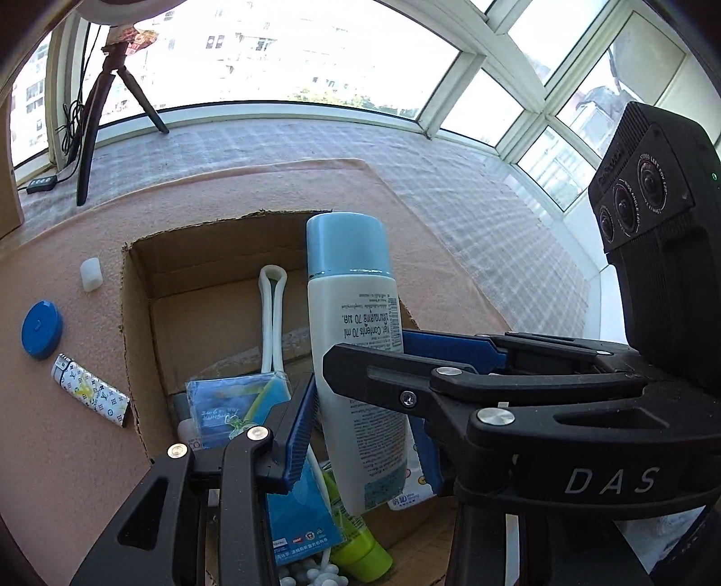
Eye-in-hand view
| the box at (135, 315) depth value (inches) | 5.1 |
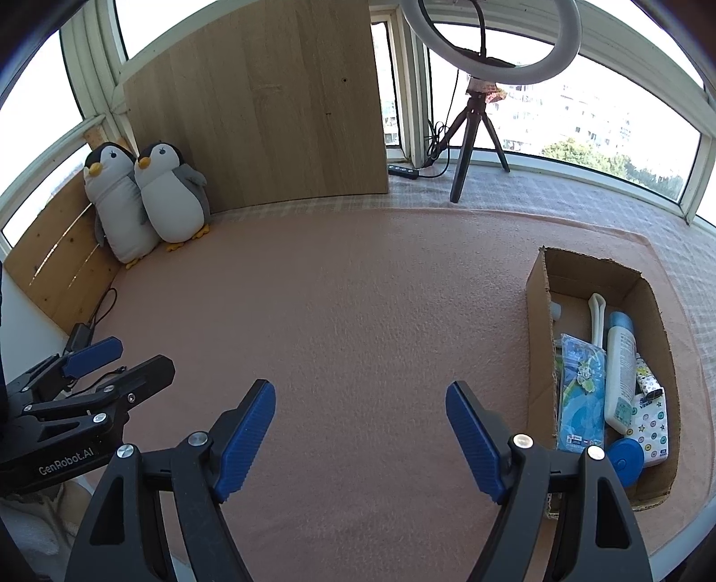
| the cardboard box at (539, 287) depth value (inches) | 9.3 |
